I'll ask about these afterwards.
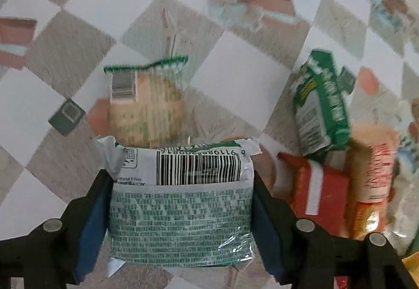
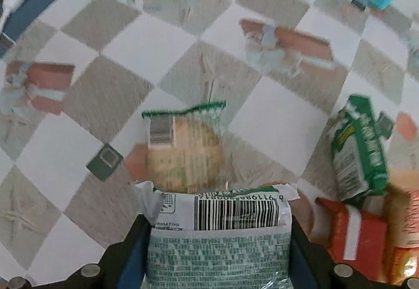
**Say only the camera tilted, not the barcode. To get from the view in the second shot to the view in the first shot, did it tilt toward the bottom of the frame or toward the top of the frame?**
Toward the bottom of the frame

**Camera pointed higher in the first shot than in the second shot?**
No

